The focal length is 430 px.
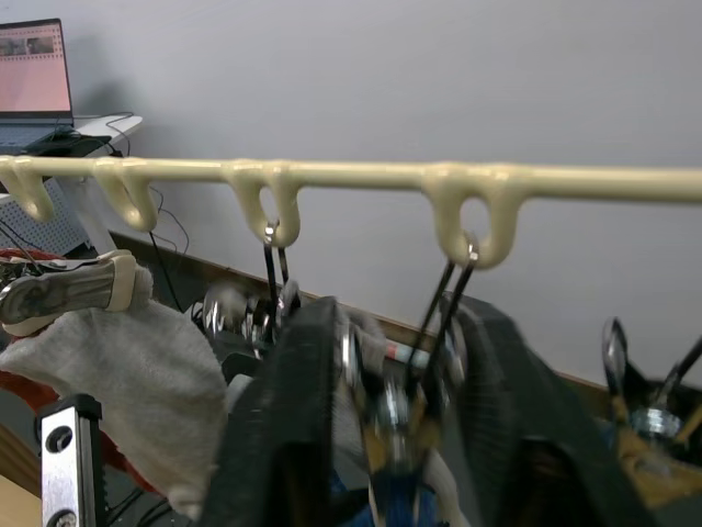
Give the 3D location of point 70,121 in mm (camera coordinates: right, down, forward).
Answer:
(-686, -343, 1035)

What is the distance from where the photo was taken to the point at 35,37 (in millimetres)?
1010

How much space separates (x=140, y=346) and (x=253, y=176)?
0.415ft

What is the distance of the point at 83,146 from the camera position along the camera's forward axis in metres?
0.93

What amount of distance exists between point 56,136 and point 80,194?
6.43 inches

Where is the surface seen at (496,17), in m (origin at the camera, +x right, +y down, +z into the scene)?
(0.219, -0.371, 0.644)

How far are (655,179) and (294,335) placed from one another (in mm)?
67

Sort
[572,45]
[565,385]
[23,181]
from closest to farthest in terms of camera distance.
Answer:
[565,385] < [23,181] < [572,45]

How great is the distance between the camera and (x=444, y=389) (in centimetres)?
8.2

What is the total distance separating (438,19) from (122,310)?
0.69 metres

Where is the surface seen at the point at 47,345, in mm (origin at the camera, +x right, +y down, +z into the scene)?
(-113, 31, 158)

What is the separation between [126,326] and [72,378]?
1.05 inches

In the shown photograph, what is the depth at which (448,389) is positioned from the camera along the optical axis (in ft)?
0.27

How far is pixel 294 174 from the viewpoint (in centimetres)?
8.7

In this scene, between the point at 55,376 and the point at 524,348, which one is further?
the point at 55,376

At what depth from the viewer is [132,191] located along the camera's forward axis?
4.26 inches

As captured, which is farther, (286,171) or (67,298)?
(67,298)

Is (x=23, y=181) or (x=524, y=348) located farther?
(x=23, y=181)

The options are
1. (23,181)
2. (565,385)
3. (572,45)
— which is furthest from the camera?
(572,45)

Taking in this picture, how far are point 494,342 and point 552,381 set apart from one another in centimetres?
1.1

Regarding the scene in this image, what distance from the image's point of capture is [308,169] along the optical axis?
0.09 metres

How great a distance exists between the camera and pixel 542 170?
7.7 centimetres

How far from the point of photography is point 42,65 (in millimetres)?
1023
